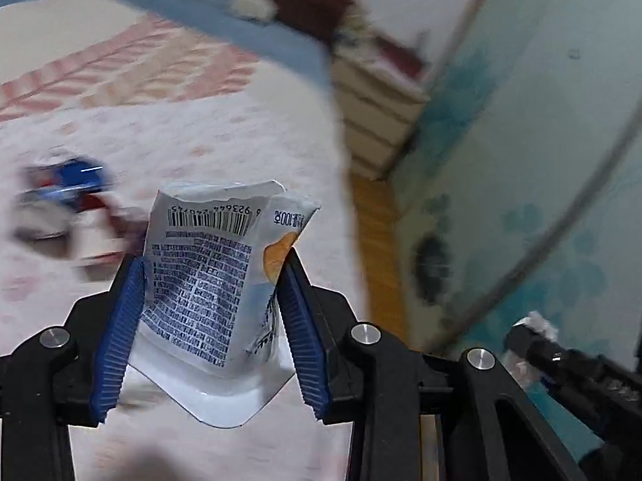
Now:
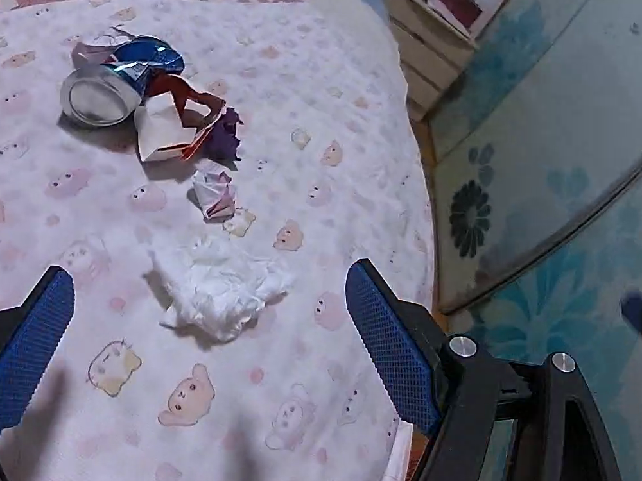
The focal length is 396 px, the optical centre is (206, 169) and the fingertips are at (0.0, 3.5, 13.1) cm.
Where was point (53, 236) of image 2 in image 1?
[8, 331]
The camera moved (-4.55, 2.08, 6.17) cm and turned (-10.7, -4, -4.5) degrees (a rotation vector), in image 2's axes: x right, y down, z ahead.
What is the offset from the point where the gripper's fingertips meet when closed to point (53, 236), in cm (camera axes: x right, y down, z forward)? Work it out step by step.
Same point in image 1: (8, 331)
Lens distortion: too large to triangulate
Depth ~ 20.4 cm
Right of the camera ~ -8.4 cm
Down from the camera ~ 3.7 cm
Offset = (right, down, depth) - fingertips = (-8.4, 3.7, 20.4) - (0.0, 3.5, 13.1) = (-8.4, 0.2, 7.3) cm
Between the fingers? no
